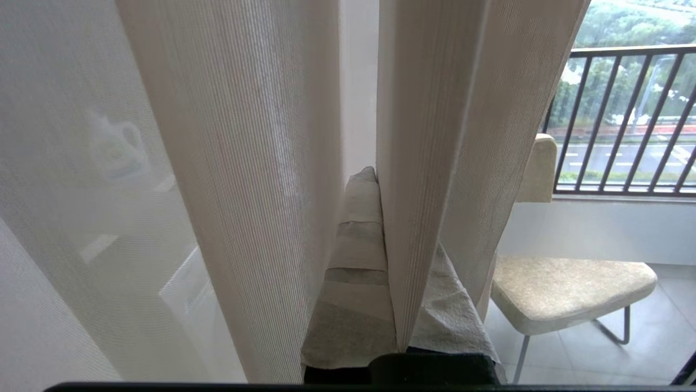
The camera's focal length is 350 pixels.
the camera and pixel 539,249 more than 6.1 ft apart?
No
